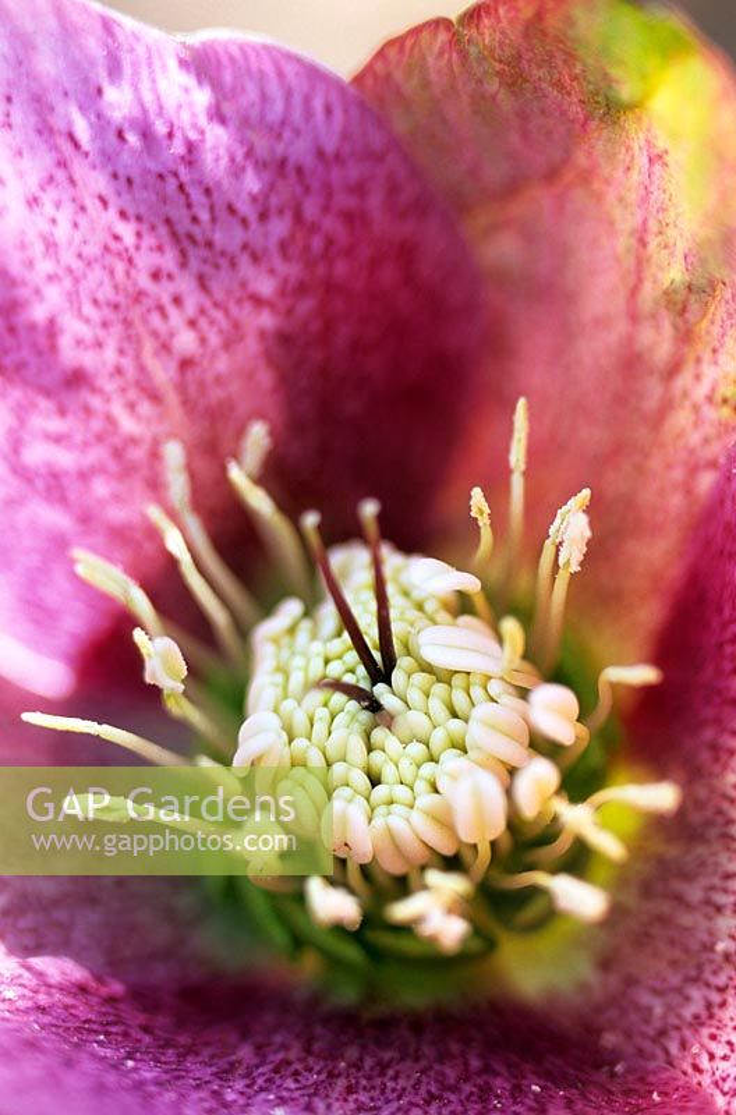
Input: is the pale green flower core at x=400, y=712 further away than 80 mm from cam
Output: Yes
Input: Is distance camera to the pale filament at x=204, y=540 smaller than 200 mm?
Output: Yes
Input: What distance is the stamen at x=516, y=492 from the camera at?
Output: Approximately 111 mm
Input: Less than 200 mm between the lens and the white anther at x=641, y=797?
Output: Yes
